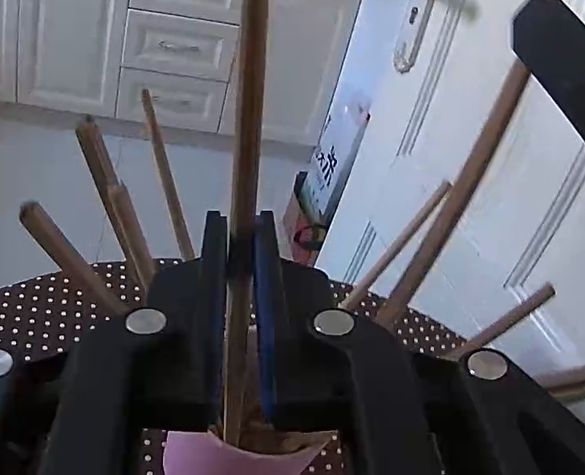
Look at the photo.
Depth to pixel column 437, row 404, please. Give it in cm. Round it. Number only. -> 8
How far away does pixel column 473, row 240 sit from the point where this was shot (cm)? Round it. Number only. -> 65
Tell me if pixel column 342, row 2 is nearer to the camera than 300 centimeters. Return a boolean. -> True
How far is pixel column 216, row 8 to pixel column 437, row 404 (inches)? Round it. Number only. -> 66
